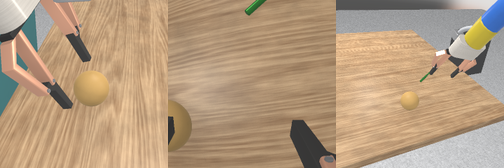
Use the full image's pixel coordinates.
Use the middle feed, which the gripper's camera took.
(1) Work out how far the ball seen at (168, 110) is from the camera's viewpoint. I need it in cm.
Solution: 21.0 centimeters or so.
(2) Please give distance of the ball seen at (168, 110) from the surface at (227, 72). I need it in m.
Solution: approx 0.095 meters
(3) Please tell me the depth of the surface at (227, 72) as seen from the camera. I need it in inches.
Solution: I'd say 10.5 inches.
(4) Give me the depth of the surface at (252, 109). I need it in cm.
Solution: Close to 25.3 centimeters.
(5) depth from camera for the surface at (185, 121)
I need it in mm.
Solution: 220 millimeters, roughly.
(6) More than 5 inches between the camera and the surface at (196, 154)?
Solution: yes
